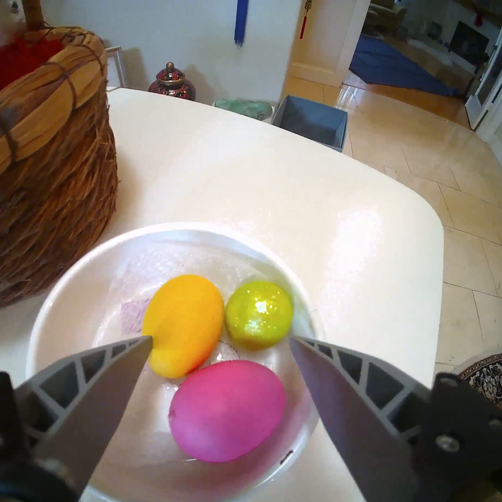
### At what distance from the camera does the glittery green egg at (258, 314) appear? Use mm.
129 mm

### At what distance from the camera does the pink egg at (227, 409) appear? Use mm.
104 mm

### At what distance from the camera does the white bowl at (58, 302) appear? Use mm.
129 mm

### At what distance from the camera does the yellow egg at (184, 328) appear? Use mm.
131 mm

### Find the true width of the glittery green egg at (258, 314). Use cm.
3.5 cm

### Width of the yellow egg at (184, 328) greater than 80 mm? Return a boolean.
false

